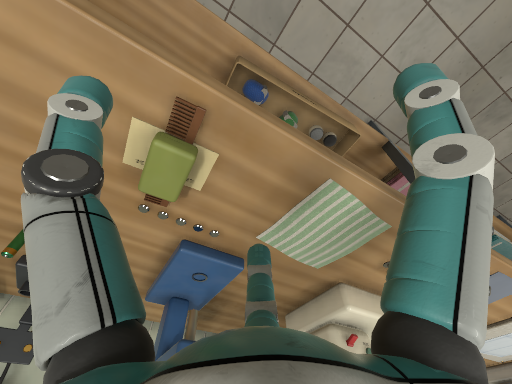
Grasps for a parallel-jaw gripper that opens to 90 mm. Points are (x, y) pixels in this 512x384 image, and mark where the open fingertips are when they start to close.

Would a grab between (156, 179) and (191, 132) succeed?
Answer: No

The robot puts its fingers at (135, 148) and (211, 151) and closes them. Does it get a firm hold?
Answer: Yes

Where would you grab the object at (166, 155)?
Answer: [[144, 136], [204, 162]]

